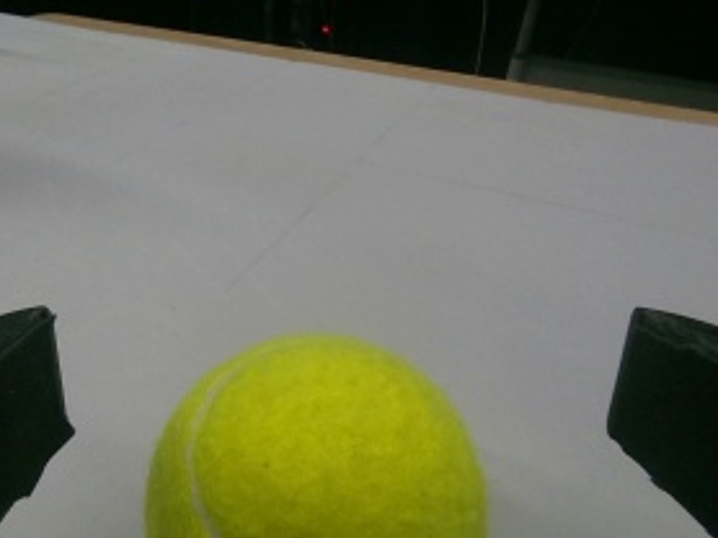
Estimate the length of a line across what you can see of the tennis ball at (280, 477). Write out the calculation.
Actual size ≈ 5.8 cm
Edge pixels: (151, 477), (481, 477)
Apparent size = 481 - 151 = 330 px
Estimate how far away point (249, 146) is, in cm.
32.8
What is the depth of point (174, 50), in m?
0.48
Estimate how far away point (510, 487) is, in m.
0.15
